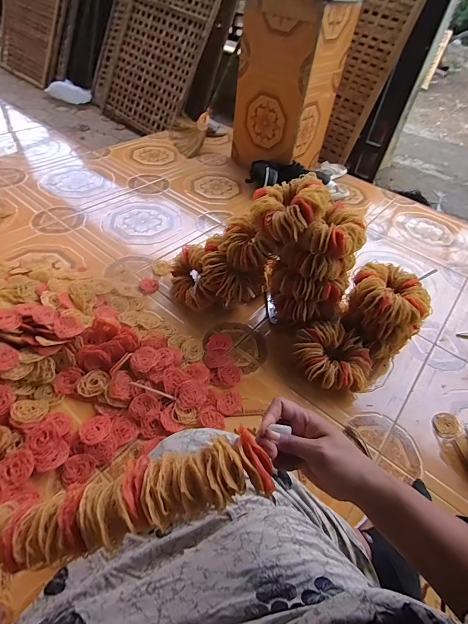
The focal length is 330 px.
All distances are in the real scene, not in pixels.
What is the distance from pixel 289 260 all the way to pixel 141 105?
6.061 feet

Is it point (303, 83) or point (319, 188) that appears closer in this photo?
point (319, 188)

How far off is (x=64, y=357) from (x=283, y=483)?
1.746 ft

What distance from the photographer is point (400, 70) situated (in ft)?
5.117

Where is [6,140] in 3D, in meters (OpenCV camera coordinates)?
(-1.092, -0.822, 1.583)

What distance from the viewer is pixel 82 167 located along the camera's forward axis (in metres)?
1.453

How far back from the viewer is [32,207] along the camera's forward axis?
120.8cm

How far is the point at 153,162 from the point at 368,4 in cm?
117.4

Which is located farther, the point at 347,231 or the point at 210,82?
the point at 210,82

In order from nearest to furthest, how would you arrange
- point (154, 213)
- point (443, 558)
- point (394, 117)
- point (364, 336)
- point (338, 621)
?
point (443, 558) → point (338, 621) → point (364, 336) → point (154, 213) → point (394, 117)

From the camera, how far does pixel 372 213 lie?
4.722ft

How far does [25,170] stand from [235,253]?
1.181 meters

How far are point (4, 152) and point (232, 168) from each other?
1.044 m

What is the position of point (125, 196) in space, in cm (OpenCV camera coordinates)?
(-43.4, -46.0, 131.6)

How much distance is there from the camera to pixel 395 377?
83.9 cm

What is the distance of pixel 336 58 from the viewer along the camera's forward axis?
1.301 m

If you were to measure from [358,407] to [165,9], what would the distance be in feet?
7.661

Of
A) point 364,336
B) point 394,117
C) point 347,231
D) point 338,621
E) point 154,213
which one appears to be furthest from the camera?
point 394,117

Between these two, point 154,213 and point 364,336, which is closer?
point 364,336

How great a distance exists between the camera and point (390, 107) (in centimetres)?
164.7

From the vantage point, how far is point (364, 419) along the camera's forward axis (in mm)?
743

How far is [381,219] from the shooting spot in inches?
55.97

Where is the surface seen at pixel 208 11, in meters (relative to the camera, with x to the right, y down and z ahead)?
(-0.133, -1.555, 1.709)
